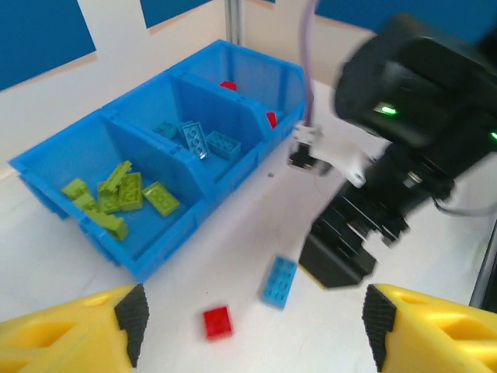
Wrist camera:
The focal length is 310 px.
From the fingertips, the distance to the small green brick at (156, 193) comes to 43.3 centimeters.
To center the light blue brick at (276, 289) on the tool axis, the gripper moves 3.3 centimeters to the right and 21.8 centimeters down.
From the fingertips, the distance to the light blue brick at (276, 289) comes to 31.6 centimeters.
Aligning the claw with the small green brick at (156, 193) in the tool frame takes 15.5 centimeters to the left and 15.5 centimeters down.
